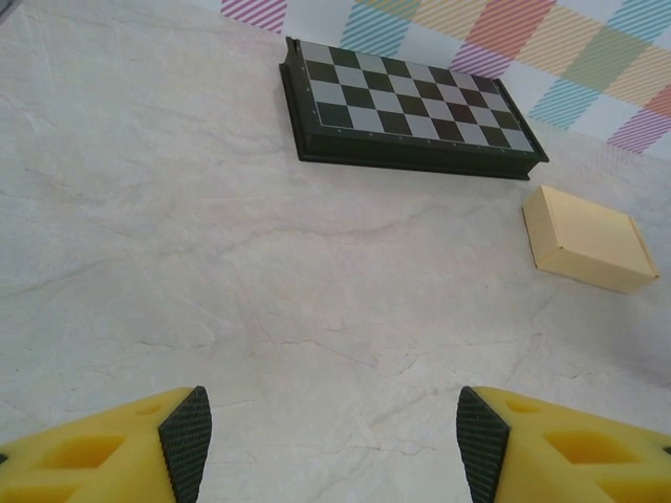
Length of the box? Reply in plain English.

The estimated length of the box is 167 millimetres.

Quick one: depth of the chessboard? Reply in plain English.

Seen from the camera, the chessboard lies at a depth of 499 millimetres.

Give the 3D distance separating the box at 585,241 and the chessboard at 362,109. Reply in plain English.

The distance separating the box at 585,241 and the chessboard at 362,109 is roughly 316 millimetres.

